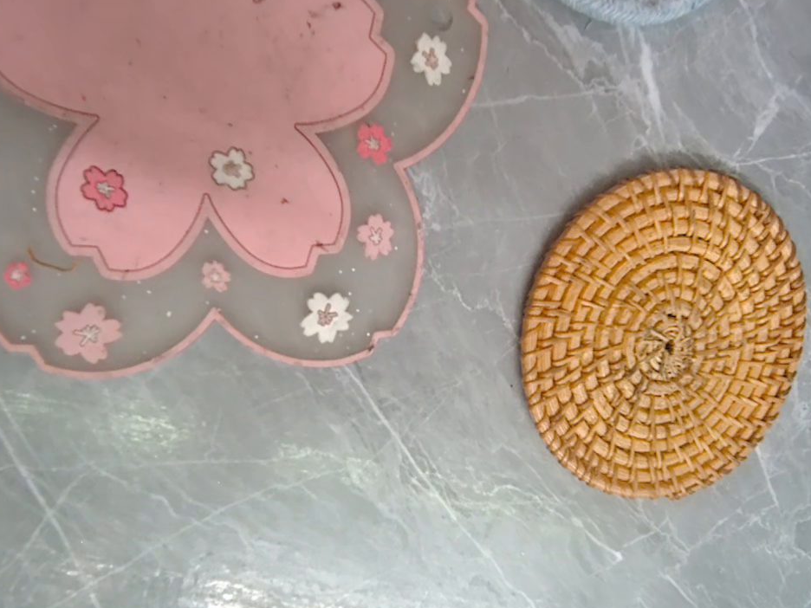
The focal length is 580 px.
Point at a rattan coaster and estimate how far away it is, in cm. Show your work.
Location: (665, 314)
Opposite edges: (647, 497), (679, 170)
Size in the image = sqrt((679 - 647)^2 + (497 - 170)^2) = 329 px
True size ≈ 10.5 cm
Depth = focal length * true size / size in the image = 580 * 10.5 / 329 = 18.5 cm
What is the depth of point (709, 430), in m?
0.207
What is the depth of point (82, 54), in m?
0.144
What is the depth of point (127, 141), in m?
0.150
